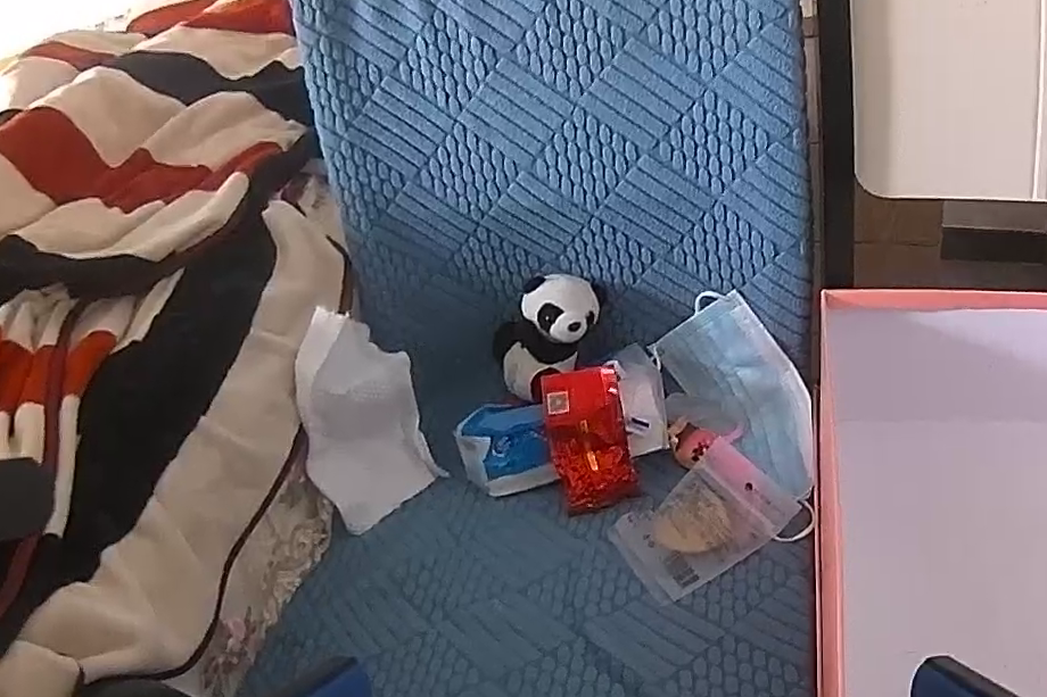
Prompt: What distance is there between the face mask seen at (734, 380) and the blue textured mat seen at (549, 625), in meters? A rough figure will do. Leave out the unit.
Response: 0.22

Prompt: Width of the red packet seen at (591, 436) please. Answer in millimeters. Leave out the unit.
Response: 53

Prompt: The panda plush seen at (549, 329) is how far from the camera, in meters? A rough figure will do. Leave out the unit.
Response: 0.58

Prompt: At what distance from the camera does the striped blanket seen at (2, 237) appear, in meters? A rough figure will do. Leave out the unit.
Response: 0.53

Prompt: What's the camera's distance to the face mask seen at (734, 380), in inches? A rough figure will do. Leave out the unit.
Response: 24

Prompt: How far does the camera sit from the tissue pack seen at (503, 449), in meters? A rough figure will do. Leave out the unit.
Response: 0.59

